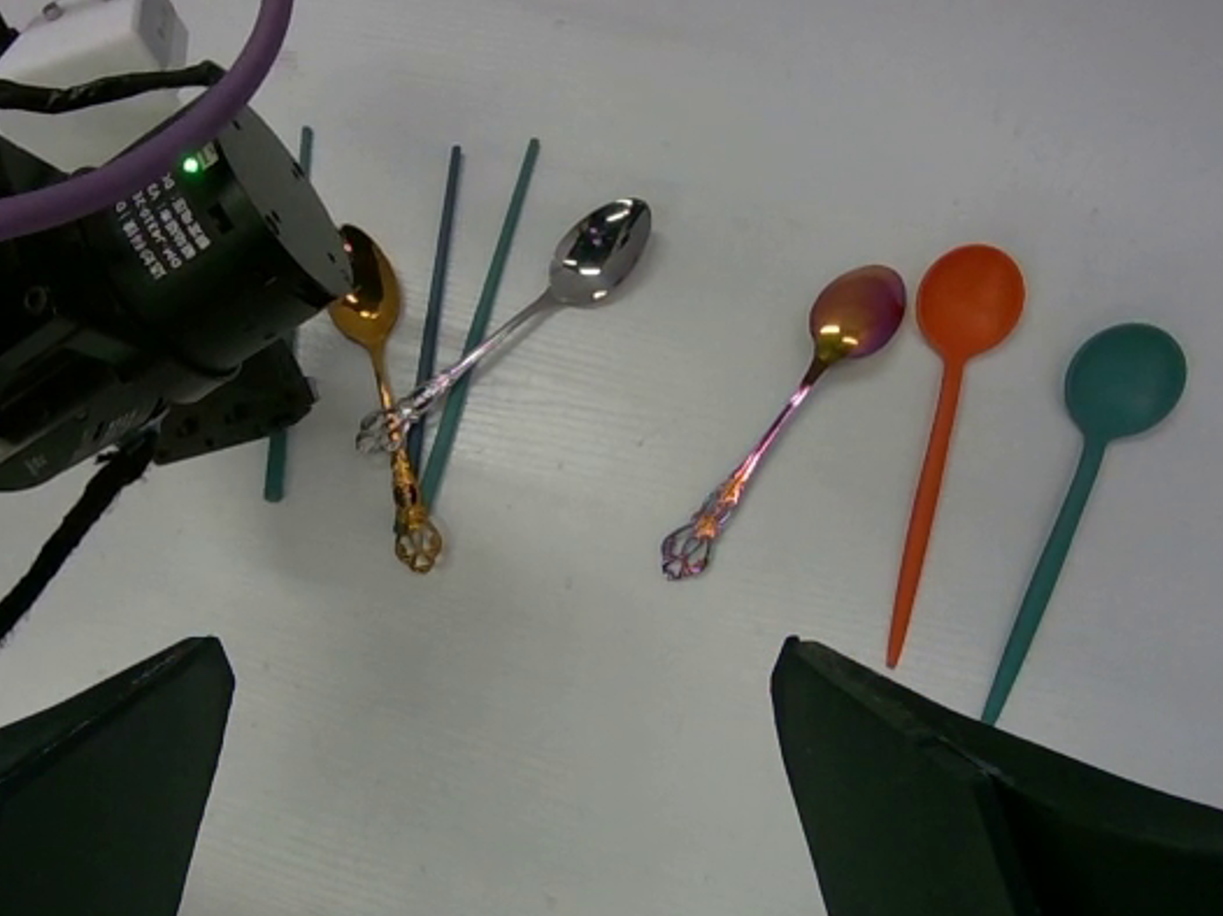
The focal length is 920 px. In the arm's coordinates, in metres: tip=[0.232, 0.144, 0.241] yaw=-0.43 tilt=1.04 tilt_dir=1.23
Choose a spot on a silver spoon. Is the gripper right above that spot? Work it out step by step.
Silver spoon: pixel (596, 252)
Going straight down, the gripper lands at: (588, 681)
Gap right in the image ≈ 0.008 m
Gap up in the image ≈ 0.182 m
Image right, in the arm's axes = (cos(yaw), sin(yaw)) = (cos(-0.43), sin(-0.43)) = (0.909, -0.417)
Image up, in the arm's axes = (-sin(yaw), cos(yaw)) = (0.417, 0.909)
Move = gap right · image right + gap up · image up = 0.008 · (0.909, -0.417) + 0.182 · (0.417, 0.909) = (0.083, 0.162) m
New position = tip + move = (0.232, 0.144) + (0.083, 0.162) = (0.315, 0.306) m
Length of the move = √(0.083² + 0.162²) = 0.182 m
Lined up (within 0.02 m)? 0.182 ≥ 0.02, so no
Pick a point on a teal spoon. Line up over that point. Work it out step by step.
Teal spoon: pixel (1121, 377)
Going straight down, the gripper lands at: (588, 681)
Gap right in the image ≈ 0.213 m
Gap up in the image ≈ 0.116 m
Image right, in the arm's axes = (cos(yaw), sin(yaw)) = (cos(-0.43), sin(-0.43)) = (0.909, -0.417)
Image up, in the arm's axes = (-sin(yaw), cos(yaw)) = (0.417, 0.909)
Move = gap right · image right + gap up · image up = 0.213 · (0.909, -0.417) + 0.116 · (0.417, 0.909) = (0.242, 0.017) m
New position = tip + move = (0.232, 0.144) + (0.242, 0.017) = (0.474, 0.161) m
Length of the move = √(0.242² + 0.017²) = 0.243 m
Lined up before the move (within 0.02 m)? 0.243 ≥ 0.02, so no
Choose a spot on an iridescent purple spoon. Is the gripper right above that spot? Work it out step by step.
Iridescent purple spoon: pixel (852, 315)
Going straight down, the gripper lands at: (588, 681)
Gap right in the image ≈ 0.111 m
Gap up in the image ≈ 0.148 m
Image right, in the arm's axes = (cos(yaw), sin(yaw)) = (cos(-0.43), sin(-0.43)) = (0.909, -0.417)
Image up, in the arm's axes = (-sin(yaw), cos(yaw)) = (0.417, 0.909)
Move = gap right · image right + gap up · image up = 0.111 · (0.909, -0.417) + 0.148 · (0.417, 0.909) = (0.163, 0.088) m
New position = tip + move = (0.232, 0.144) + (0.163, 0.088) = (0.395, 0.232) m
Length of the move = √(0.163² + 0.088²) = 0.185 m
Lined up (within 0.02 m)? 0.185 ≥ 0.02, so no
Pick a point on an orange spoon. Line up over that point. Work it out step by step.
Orange spoon: pixel (968, 291)
Going straight down, the gripper lands at: (588, 681)
Gap right in the image ≈ 0.159 m
Gap up in the image ≈ 0.155 m
Image right, in the arm's axes = (cos(yaw), sin(yaw)) = (cos(-0.43), sin(-0.43)) = (0.909, -0.417)
Image up, in the arm's axes = (-sin(yaw), cos(yaw)) = (0.417, 0.909)
Move = gap right · image right + gap up · image up = 0.159 · (0.909, -0.417) + 0.155 · (0.417, 0.909) = (0.209, 0.075) m
New position = tip + move = (0.232, 0.144) + (0.209, 0.075) = (0.441, 0.219) m
Length of the move = √(0.209² + 0.075²) = 0.222 m
Lined up before the move (within 0.02 m)? 0.222 ≥ 0.02, so no
